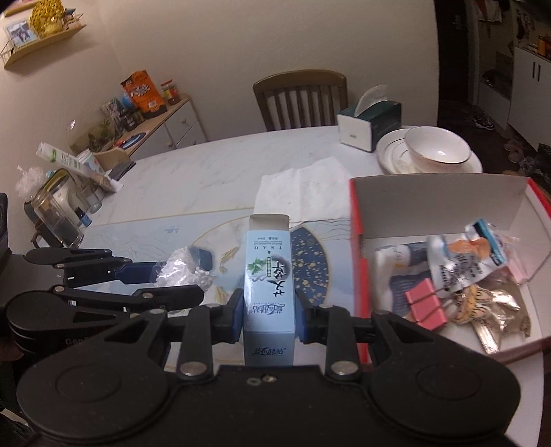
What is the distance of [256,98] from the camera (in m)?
1.171

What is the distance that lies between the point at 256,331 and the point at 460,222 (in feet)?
1.094

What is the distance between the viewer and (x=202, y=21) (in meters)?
0.872

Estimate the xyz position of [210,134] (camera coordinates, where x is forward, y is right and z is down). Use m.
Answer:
(1.367, -0.339, -0.578)

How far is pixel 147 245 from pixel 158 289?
34.1cm

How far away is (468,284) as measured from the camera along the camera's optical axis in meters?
0.217

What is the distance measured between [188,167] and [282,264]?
572 mm

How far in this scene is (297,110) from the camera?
118.4 centimetres

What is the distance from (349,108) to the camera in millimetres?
492

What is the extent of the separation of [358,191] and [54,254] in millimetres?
322

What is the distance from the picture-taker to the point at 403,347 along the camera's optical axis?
0.197 feet

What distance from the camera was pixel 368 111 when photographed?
18.07 inches

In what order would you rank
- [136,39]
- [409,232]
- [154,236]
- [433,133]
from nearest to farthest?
[409,232]
[433,133]
[154,236]
[136,39]

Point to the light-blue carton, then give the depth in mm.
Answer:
(269, 275), 143 mm

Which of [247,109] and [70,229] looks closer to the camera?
[70,229]

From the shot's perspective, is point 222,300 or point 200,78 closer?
point 222,300

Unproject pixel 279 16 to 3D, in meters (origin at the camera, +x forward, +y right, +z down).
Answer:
(0.833, 0.043, -0.974)

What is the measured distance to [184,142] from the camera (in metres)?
1.160
